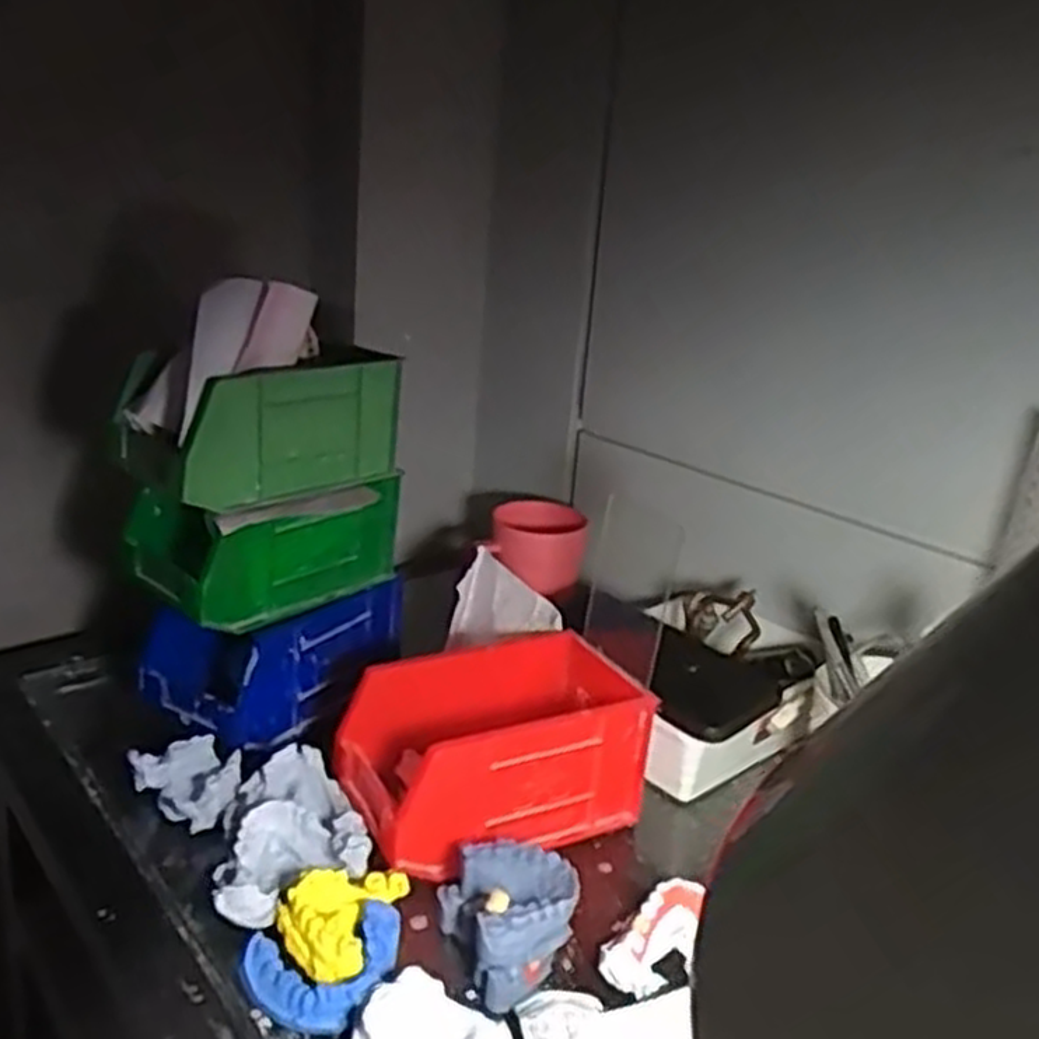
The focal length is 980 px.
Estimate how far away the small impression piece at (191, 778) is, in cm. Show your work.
Endpoints: (127, 759), (242, 759)
True size ≈ 7.0 cm
Size in pixels = 242 - 127 = 115 px
Depth = focal length * true size / size in pixels = 980 * 7.0 / 115 = 59.7 cm
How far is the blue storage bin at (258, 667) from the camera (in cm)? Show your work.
Endpoints: (137, 688), (398, 653)
True size ≈ 18.8 cm
Size in pixels = sqrt((398 - 137)^2 + (688 - 653)^2) = 263 px
Depth = focal length * true size / size in pixels = 980 * 18.8 / 263 = 70.1 cm
